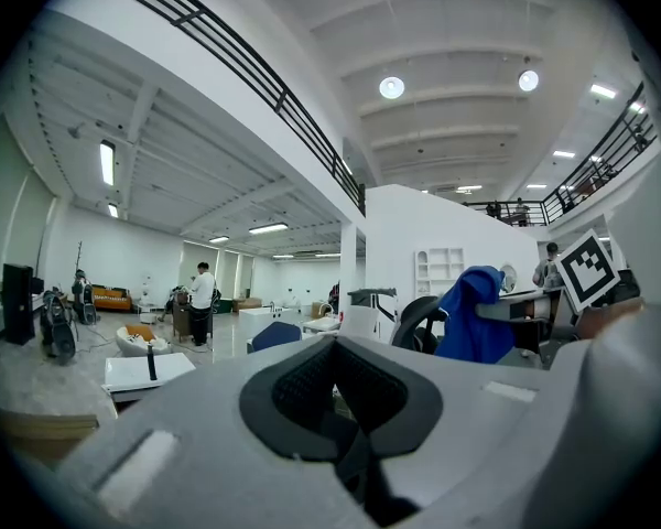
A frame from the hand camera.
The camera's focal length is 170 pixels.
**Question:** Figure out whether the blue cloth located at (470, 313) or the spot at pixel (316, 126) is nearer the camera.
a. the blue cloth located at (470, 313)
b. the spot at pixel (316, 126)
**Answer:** a

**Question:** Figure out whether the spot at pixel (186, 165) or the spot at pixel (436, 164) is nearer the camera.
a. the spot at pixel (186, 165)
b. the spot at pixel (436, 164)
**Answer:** a

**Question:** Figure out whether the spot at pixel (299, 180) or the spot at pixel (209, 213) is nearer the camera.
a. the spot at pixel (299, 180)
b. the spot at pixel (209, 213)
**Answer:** a

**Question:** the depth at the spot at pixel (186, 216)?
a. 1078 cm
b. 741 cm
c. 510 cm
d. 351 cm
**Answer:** d

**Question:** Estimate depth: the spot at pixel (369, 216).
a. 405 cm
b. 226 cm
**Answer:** a

